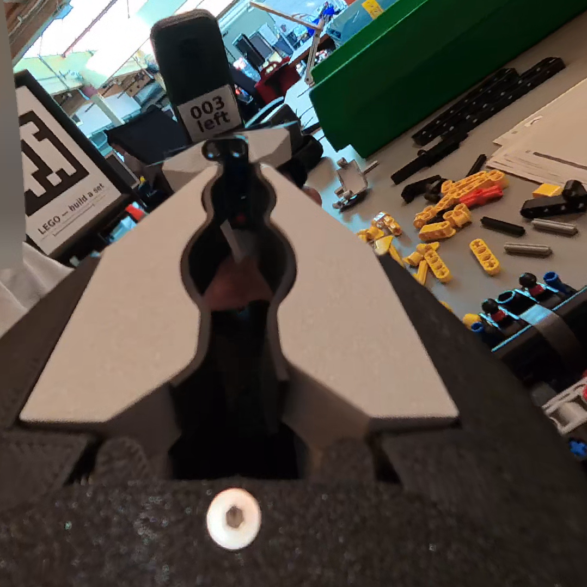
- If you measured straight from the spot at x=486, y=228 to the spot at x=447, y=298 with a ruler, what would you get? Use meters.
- 0.057m
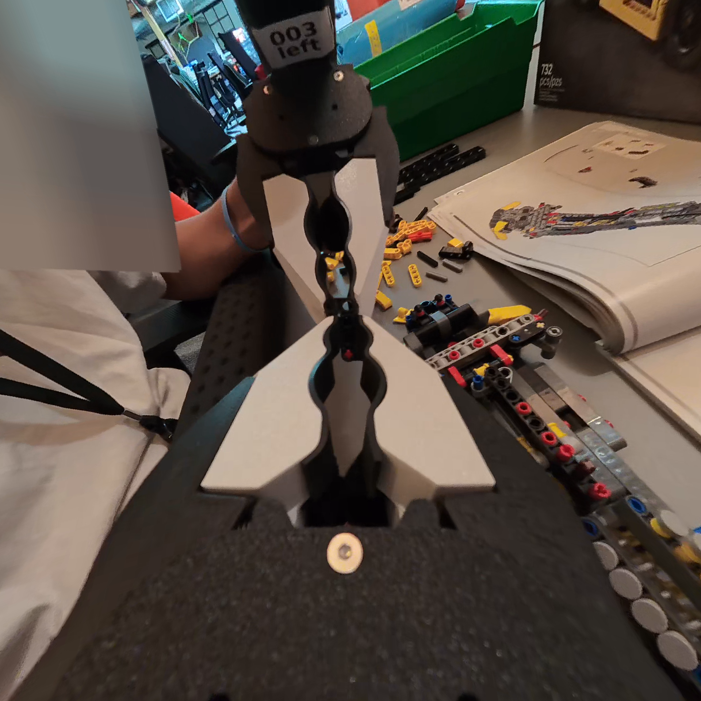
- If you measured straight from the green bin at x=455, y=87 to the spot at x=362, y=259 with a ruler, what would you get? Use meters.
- 0.396m
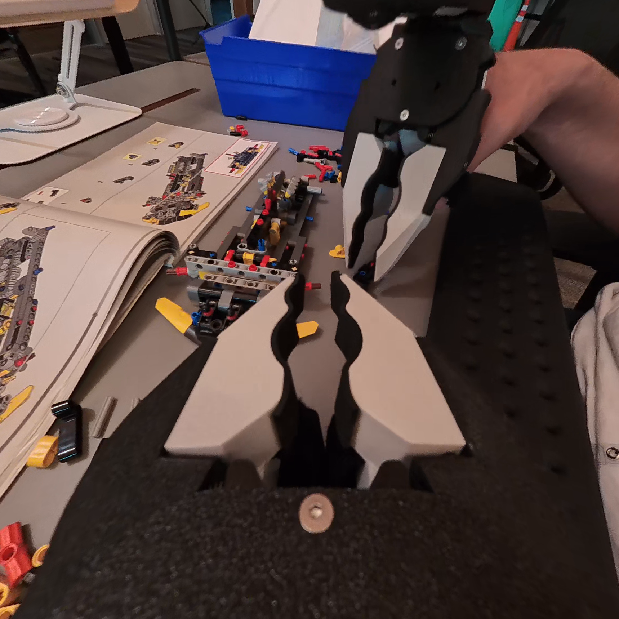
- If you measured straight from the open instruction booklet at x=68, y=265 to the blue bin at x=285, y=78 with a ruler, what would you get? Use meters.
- 0.401m
